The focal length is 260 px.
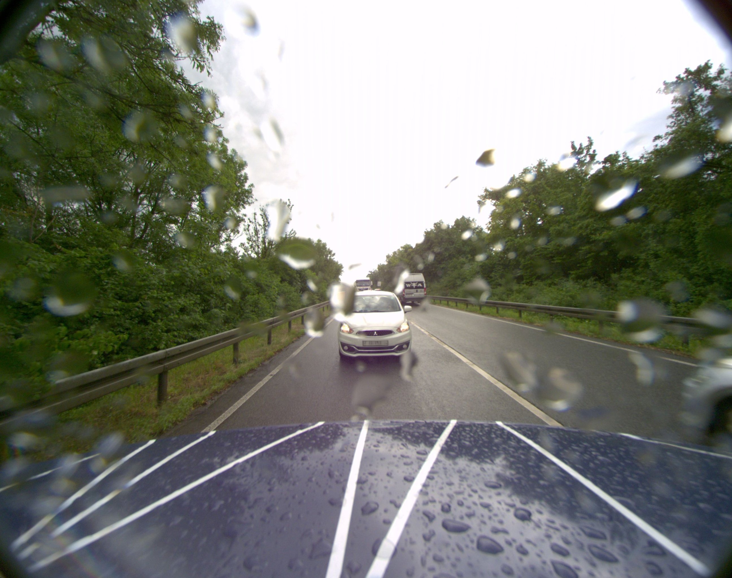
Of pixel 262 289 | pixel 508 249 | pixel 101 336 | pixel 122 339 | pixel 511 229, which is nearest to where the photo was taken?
pixel 101 336

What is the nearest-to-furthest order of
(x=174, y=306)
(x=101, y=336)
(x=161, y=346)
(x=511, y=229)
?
(x=101, y=336), (x=161, y=346), (x=174, y=306), (x=511, y=229)

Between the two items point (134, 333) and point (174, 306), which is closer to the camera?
point (134, 333)

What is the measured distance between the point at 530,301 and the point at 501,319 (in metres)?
3.80

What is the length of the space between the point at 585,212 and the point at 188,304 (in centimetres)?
1936

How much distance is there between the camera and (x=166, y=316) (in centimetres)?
647

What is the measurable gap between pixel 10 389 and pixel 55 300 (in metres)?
3.70

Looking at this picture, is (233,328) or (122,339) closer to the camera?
(122,339)

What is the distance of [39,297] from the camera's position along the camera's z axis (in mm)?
5196

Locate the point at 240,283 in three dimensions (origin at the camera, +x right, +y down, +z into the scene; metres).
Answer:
(-5.75, -0.39, 11.65)

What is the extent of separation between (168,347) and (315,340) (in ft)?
13.1

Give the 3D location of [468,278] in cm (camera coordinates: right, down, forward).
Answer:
(905, -124, 2311)

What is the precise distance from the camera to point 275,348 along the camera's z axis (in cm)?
729

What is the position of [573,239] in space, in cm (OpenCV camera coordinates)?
(1043, -266, 1301)

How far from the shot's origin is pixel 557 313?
9.22 meters

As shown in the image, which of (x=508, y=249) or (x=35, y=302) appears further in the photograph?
(x=508, y=249)

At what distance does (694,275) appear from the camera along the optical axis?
7.92 metres

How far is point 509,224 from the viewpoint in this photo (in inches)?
760

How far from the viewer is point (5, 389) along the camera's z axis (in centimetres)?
255

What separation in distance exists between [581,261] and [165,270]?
749 inches

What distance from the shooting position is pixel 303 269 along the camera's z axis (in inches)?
902

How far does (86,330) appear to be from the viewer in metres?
4.96

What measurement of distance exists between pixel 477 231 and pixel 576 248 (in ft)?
104
